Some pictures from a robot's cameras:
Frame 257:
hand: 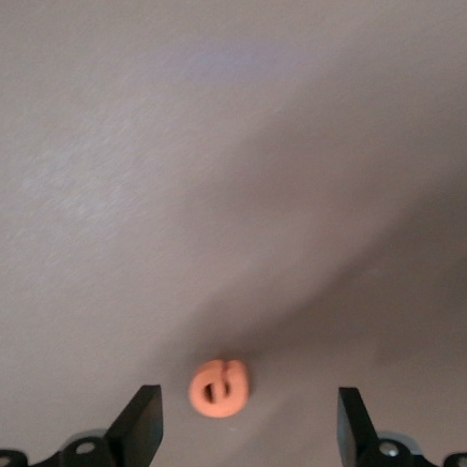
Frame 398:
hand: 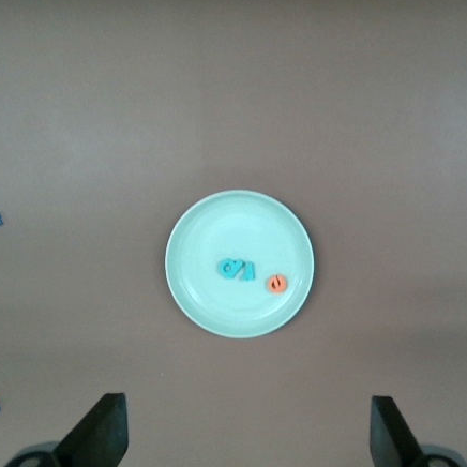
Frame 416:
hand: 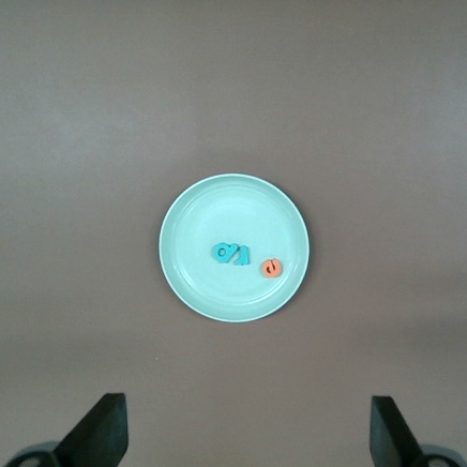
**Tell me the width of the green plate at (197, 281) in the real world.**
To fit around the green plate at (197, 281), the fingers should spread 20.1 cm.

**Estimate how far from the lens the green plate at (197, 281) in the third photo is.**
Measured from the camera, the green plate at (197, 281) in the third photo is 57.4 cm away.

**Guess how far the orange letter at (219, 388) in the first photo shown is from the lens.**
As far as I can tell, the orange letter at (219, 388) in the first photo shown is 18.3 cm from the camera.

